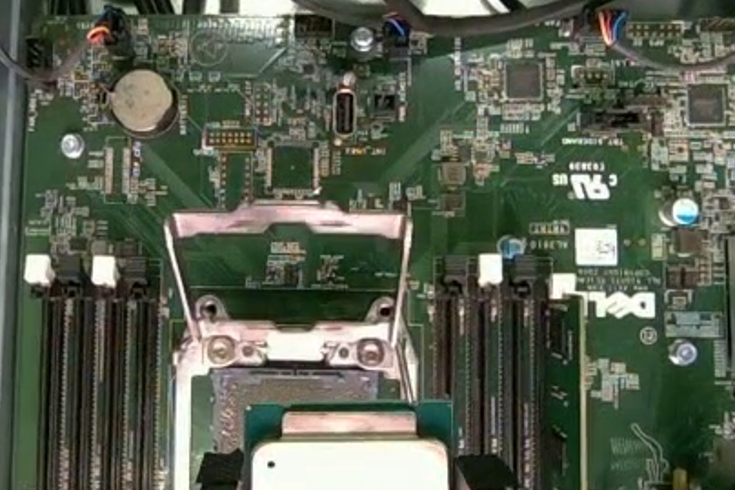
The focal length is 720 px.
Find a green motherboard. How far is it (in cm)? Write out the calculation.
Pixel: (573, 188)
Endpoints: (22, 288), (730, 293)
Size in the image = sqrt((730 - 22)^2 + (293 - 288)^2) = 708 px
Physical size: about 21.9 cm
Depth = focal length * physical size / size in the image = 720 * 21.9 / 708 = 22.3 cm
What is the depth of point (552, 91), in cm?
23.1
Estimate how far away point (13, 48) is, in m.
0.229
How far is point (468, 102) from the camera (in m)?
0.232
